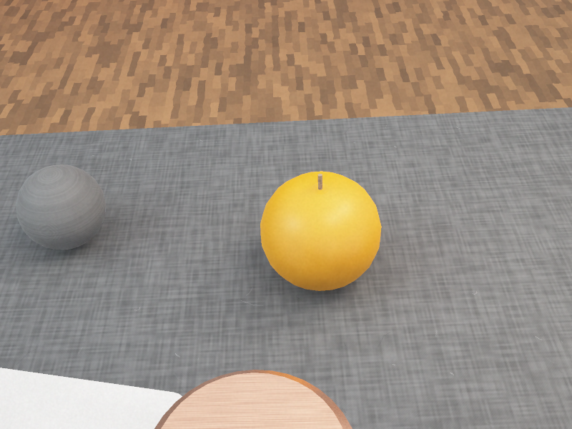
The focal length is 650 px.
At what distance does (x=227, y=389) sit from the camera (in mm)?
236

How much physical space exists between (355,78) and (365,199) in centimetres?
197.6

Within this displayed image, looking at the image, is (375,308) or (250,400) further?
(375,308)

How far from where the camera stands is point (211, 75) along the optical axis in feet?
7.702

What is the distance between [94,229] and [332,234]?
0.541 ft

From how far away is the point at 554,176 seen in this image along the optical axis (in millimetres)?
483

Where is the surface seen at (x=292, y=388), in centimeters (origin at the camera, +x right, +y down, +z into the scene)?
(0.2, 6.2, 23.5)

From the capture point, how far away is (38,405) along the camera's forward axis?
1.173 feet

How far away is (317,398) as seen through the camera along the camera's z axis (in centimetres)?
23.1

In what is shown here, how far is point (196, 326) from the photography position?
39.5cm

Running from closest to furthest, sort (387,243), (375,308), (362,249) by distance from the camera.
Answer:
(362,249)
(375,308)
(387,243)

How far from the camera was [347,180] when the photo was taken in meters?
0.391

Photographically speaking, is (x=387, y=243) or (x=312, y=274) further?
(x=387, y=243)

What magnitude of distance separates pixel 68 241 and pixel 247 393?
0.231 m

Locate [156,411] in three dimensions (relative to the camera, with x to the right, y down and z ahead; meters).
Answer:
(-0.070, 0.106, 0.352)

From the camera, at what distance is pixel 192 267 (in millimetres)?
430

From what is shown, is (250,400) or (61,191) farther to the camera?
(61,191)

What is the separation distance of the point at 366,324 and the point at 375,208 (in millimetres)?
70

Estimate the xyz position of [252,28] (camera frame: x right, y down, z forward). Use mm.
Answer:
(-132, -737, 2596)

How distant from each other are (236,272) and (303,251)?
0.073 m

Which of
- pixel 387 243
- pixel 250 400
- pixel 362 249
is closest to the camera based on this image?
pixel 250 400

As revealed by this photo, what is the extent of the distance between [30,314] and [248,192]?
17.1 centimetres

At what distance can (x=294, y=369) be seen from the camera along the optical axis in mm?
370
